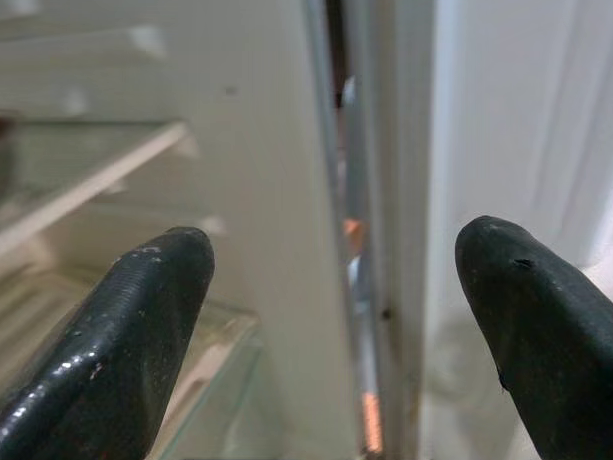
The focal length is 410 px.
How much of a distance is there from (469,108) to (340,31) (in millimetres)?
69

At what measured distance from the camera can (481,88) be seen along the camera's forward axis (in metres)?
0.17

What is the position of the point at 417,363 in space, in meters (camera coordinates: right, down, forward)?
(0.085, 0.102, 0.313)

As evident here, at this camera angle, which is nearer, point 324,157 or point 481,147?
point 481,147

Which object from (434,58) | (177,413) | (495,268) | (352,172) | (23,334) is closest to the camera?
(495,268)

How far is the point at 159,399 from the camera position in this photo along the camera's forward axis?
73 mm

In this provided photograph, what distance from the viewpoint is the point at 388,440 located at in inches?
16.03

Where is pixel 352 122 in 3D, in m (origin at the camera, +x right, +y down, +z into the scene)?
(0.024, -0.056, 0.214)

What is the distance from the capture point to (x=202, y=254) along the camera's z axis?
0.304 ft

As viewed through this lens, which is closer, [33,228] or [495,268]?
[495,268]

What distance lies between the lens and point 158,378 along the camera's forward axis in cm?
7.2

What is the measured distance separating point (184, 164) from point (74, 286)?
0.23 metres

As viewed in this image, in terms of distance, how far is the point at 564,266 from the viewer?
70 millimetres

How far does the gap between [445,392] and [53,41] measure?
0.36 m

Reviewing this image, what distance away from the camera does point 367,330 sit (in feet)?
1.02

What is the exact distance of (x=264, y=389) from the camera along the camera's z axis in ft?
1.26

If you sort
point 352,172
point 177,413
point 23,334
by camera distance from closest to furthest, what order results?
point 352,172 < point 177,413 < point 23,334

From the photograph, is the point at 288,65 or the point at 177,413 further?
the point at 177,413

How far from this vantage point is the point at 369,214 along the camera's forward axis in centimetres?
24.5

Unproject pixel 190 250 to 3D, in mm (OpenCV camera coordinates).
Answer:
(-24, 4, 86)

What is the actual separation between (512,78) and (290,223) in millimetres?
155

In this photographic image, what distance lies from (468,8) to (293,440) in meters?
0.45

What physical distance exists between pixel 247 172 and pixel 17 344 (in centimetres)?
26.9
